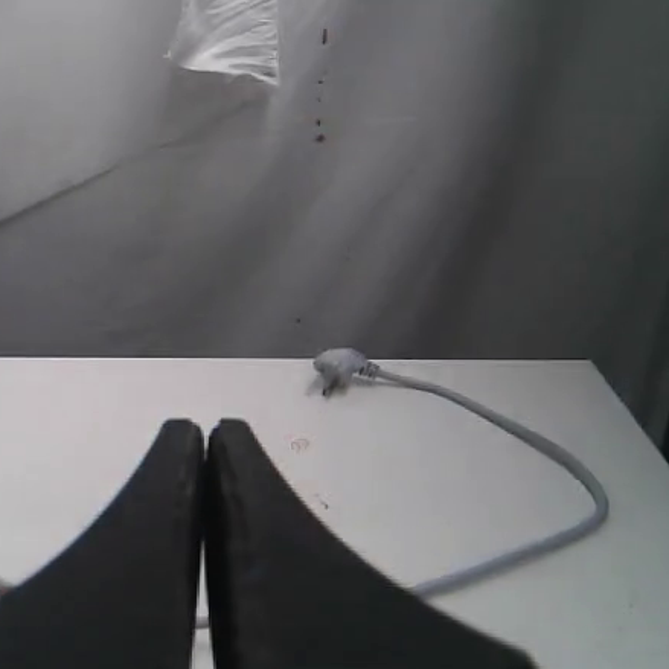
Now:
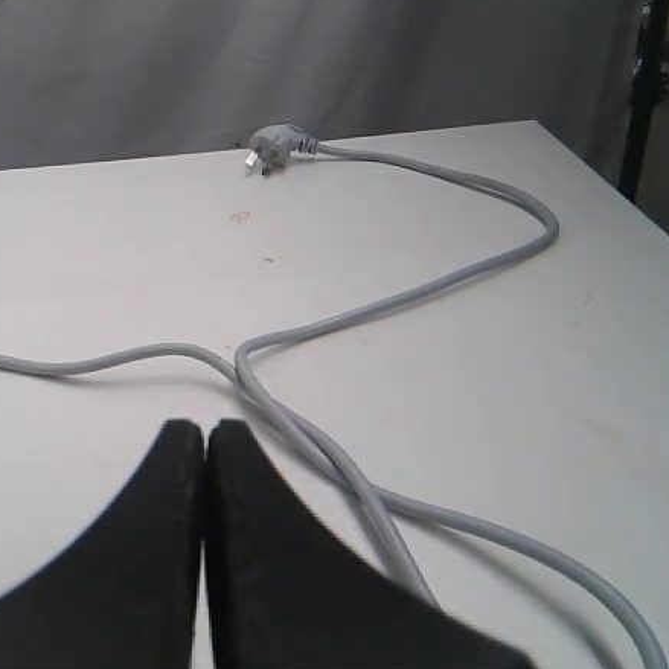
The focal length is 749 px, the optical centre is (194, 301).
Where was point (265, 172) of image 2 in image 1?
[326, 392]
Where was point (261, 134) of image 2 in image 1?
[325, 358]
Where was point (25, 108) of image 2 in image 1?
[101, 273]
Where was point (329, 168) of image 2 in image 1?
[388, 394]
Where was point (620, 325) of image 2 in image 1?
[662, 638]
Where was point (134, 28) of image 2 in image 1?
[210, 212]
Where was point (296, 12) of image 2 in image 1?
[362, 210]
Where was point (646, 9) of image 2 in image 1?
out of view
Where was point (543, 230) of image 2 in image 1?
[593, 507]
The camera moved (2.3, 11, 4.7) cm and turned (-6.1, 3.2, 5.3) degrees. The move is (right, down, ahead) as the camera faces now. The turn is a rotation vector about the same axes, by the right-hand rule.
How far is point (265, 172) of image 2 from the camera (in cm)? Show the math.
Match in image 1: (326, 392)
Lens distortion: small
With the camera's turn undone = (326, 392) rotated by (6.1, -3.2, -5.3) degrees = (287, 301)
Disparity in y = 301 − 172 = 129 px
Pixels from centre = 301 − 301 = 0 px
Depth = (focal length × move down − pixels from centre × move ahead) ÷ disparity = (749 × 11 − 0 × 4.7) ÷ 129 = (8239 − 0) ÷ 129 = 8239 ÷ 129 = 63.9 cm
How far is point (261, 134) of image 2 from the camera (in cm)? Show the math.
Match in image 1: (325, 358)
Lens distortion: small
With the camera's turn undone = (325, 358) rotated by (6.1, -3.2, -5.3) degrees = (283, 268)
Disparity in y = 268 − 134 = 134 px
Pixels from centre = 268 − 301 = -33 px
Depth = (focal length × move down − pixels from centre × move ahead) ÷ disparity = (749 × 11 − (-33) × 4.7) ÷ 134 = (8239 − (-155.1)) ÷ 134 = 8394.1 ÷ 134 = 62.6 cm
